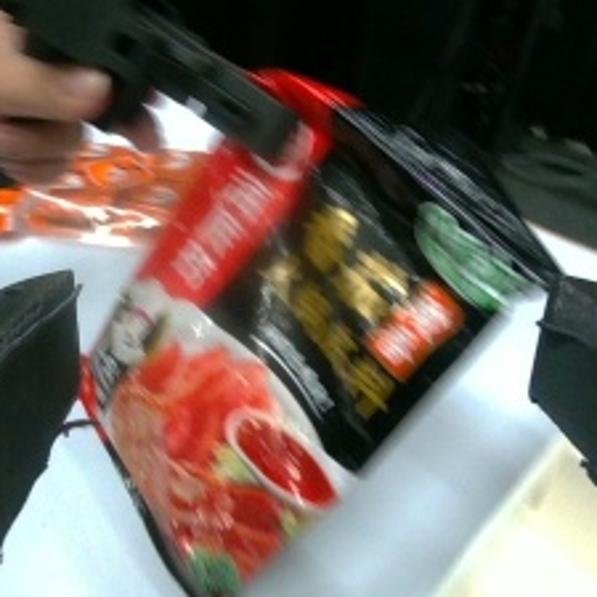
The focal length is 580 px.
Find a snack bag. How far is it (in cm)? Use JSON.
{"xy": [340, 258], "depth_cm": 21.5}
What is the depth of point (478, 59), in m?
1.80
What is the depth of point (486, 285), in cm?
18.2
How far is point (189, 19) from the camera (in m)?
1.50
